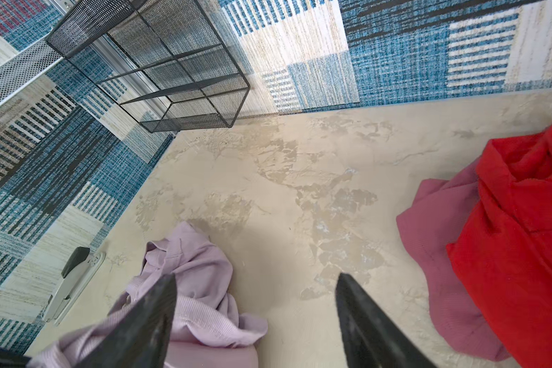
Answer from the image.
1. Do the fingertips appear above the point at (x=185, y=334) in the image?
Yes.
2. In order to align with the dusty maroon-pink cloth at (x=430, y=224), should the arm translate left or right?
Right.
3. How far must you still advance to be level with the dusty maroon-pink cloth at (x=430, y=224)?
0.131 m.
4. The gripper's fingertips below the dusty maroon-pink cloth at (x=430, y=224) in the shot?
Yes.
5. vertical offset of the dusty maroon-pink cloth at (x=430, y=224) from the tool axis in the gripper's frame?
Down: 0.088 m.
